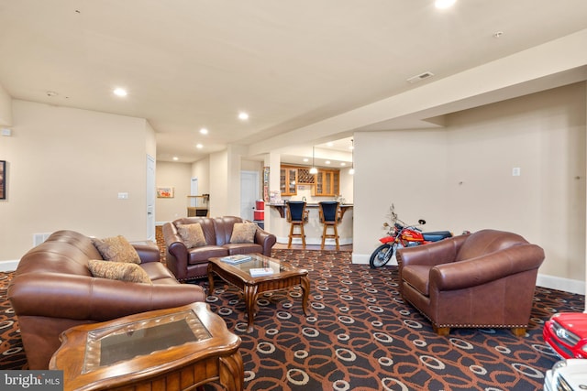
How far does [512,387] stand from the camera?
181 centimetres

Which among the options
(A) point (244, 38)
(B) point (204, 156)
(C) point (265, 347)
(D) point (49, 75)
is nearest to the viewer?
(C) point (265, 347)

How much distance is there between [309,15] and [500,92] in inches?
97.0

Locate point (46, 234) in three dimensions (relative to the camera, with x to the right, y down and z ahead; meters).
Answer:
(-4.28, 0.68, 4.75)

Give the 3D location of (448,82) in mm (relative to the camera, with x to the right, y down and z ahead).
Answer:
(2001, -1452, 3531)

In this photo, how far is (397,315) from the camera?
2.89m

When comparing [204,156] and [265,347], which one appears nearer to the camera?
[265,347]

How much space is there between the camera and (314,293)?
11.6ft

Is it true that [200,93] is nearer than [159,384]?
No

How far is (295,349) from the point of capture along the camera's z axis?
7.37 feet

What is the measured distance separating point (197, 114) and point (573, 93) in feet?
18.7

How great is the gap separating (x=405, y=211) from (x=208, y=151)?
6.75 m

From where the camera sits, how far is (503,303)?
8.00ft

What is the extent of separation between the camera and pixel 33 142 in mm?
4617

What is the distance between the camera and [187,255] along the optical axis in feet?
12.5

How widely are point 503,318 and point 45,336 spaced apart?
11.1 feet

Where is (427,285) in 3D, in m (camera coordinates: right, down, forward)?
(1.27, 0.85, 2.59)

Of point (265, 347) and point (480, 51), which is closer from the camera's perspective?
point (265, 347)

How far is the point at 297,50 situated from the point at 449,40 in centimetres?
153

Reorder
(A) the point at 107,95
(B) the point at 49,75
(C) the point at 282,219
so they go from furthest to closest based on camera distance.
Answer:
(C) the point at 282,219
(A) the point at 107,95
(B) the point at 49,75

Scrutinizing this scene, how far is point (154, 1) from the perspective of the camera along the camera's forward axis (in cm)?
220

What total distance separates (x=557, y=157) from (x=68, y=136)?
25.0ft

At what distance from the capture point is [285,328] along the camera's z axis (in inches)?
103
